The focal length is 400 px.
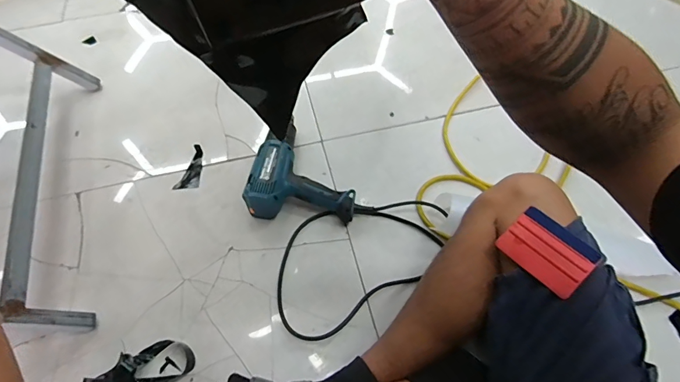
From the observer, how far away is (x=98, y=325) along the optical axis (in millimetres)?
662

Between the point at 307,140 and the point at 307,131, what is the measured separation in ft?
0.08

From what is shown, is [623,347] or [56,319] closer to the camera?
[623,347]

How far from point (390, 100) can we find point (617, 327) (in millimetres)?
604

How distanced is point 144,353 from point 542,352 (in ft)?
1.87

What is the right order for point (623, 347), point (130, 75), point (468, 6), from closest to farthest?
point (468, 6) < point (623, 347) < point (130, 75)

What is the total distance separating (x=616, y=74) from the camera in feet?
0.77

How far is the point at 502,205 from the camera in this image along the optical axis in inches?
21.41

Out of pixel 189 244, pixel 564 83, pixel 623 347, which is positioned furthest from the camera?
pixel 189 244

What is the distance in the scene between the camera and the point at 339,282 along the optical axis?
0.70 metres

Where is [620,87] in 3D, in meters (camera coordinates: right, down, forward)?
(0.164, -0.060, 0.236)

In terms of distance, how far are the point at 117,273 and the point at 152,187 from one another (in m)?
0.18

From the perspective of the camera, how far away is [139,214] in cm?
77.8

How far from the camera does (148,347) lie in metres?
0.64

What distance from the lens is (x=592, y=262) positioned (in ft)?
1.57

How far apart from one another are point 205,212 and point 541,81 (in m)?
0.67

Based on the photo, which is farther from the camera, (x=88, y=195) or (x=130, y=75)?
(x=130, y=75)

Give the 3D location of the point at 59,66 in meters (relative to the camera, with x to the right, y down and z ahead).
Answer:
(-0.616, -0.273, 0.887)

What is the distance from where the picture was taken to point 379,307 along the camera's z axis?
675 millimetres

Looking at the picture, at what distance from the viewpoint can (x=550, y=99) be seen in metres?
0.24

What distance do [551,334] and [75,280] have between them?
29.27 inches

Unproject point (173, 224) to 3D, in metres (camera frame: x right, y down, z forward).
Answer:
(-0.314, 0.063, 0.765)

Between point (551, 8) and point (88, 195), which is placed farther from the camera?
point (88, 195)
